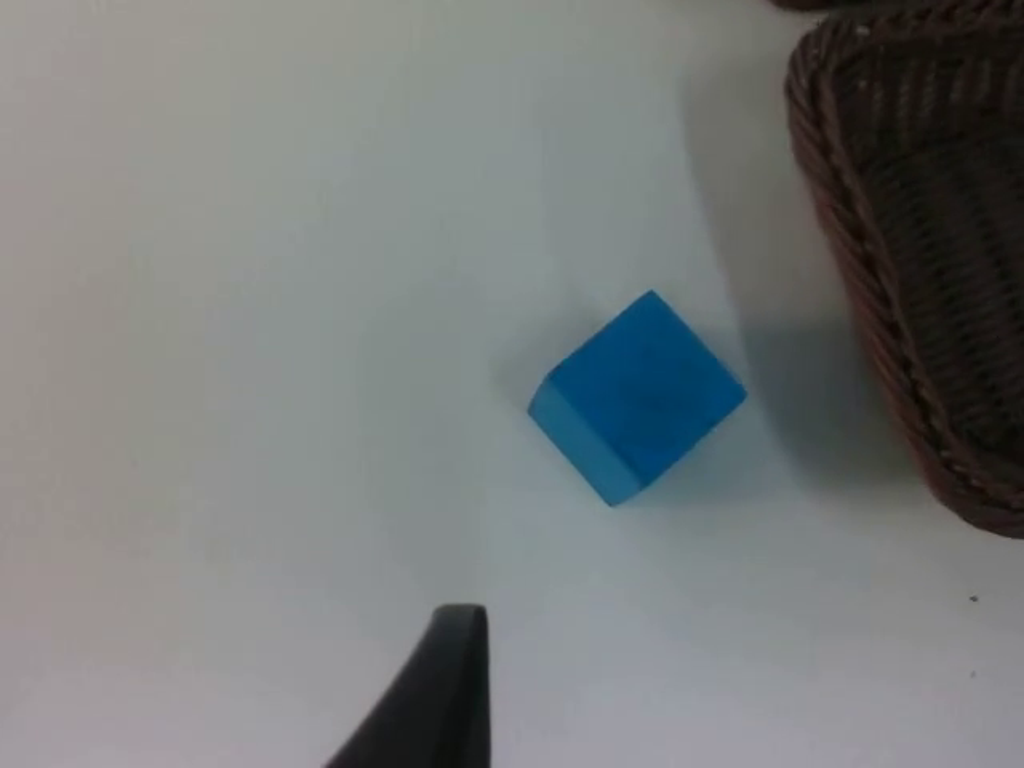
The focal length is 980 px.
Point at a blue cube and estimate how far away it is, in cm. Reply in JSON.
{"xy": [639, 394], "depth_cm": 31.6}
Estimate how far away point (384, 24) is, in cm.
39.7
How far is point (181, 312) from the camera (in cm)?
35.4
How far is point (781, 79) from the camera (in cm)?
41.3
